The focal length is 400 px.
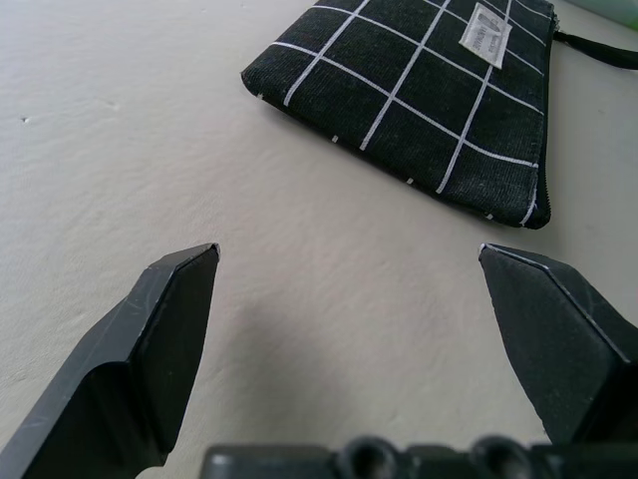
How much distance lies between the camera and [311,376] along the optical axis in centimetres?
11.7

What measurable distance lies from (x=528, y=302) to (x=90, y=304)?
11.1 cm

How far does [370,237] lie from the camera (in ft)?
0.49

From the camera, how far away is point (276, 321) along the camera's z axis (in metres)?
0.12

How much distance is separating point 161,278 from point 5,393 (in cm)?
5.7

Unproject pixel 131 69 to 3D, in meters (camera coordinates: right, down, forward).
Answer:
(-0.076, -0.068, 0.158)

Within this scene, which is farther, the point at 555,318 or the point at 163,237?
the point at 163,237

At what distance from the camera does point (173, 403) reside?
0.234 feet

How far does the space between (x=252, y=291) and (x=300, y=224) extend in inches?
1.27

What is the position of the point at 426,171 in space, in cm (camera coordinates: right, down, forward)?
(4.5, -2.9, 16.8)

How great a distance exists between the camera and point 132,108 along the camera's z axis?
14.9 centimetres

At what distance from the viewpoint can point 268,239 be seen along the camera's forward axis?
0.14 metres

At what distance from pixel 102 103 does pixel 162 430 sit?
0.13 m

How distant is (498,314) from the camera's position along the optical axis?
3.70 inches

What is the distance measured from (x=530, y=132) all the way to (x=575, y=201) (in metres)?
0.04

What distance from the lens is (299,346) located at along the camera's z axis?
0.396 ft

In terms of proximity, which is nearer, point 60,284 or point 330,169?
point 60,284

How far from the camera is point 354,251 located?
5.67 inches

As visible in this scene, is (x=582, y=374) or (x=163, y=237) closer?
(x=582, y=374)

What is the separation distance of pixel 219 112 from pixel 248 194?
0.04m

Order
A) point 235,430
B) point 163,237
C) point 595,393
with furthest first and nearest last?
point 163,237 > point 235,430 > point 595,393

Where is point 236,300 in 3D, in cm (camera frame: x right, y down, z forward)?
(-2.6, 1.9, 12.3)

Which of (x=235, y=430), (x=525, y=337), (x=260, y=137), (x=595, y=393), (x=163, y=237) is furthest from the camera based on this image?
(x=260, y=137)
